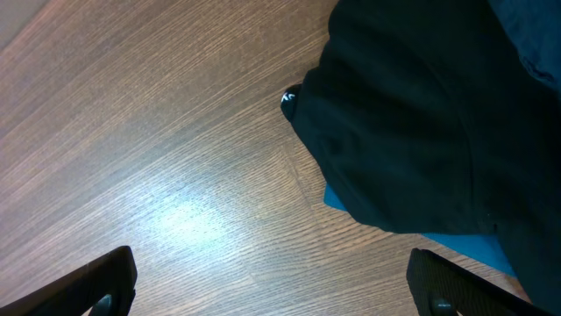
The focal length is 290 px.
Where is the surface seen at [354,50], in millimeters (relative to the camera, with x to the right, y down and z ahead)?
(55, -77, 205)

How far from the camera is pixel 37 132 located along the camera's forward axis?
343 millimetres

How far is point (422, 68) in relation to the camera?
19.1 centimetres

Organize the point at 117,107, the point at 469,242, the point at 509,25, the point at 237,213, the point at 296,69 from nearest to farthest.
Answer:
the point at 509,25, the point at 469,242, the point at 296,69, the point at 237,213, the point at 117,107

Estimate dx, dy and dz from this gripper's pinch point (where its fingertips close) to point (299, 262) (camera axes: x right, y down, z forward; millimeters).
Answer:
(18, 54, 145)

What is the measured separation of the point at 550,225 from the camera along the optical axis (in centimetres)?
16.7

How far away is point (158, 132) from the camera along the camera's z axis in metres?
0.284

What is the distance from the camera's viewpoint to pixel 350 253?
0.743 feet

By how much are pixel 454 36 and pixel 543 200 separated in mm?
115

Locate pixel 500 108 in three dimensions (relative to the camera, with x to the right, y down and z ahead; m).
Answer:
(0.140, -0.031, 0.177)

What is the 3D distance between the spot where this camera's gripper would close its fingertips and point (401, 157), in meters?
0.128

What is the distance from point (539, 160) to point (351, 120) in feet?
0.374

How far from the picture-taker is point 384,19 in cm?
19.9

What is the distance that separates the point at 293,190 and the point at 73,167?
0.263m

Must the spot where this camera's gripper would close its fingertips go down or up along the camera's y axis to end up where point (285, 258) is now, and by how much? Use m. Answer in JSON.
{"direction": "down", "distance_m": 0.052}

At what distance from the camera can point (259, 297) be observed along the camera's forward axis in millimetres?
252

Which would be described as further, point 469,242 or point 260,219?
point 260,219

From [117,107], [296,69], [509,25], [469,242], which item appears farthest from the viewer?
[117,107]

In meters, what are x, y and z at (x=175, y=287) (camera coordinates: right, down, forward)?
(-0.102, 0.130, 0.281)

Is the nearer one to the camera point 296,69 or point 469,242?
point 469,242

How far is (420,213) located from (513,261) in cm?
6.1

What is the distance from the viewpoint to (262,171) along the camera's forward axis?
25.0cm

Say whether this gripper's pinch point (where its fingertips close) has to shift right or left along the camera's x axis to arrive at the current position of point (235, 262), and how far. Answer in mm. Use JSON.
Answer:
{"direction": "left", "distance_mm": 39}

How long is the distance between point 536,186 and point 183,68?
286mm

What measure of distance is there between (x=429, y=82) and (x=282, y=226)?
0.514 feet

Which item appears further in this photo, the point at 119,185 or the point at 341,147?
the point at 119,185

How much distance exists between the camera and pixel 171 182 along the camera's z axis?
280 mm
